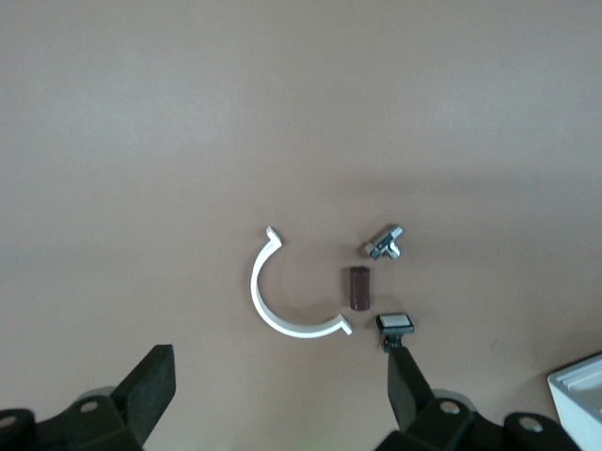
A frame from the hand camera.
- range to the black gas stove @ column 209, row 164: Not in this picture.
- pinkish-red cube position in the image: Pinkish-red cube not visible.
